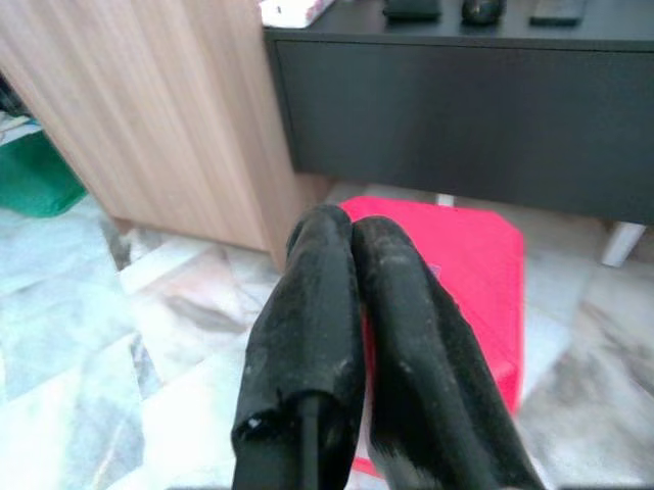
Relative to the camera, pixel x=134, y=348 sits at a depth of 98.0 cm.
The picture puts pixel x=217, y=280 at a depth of 108.9 cm.
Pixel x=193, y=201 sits 98.5 cm from the camera.
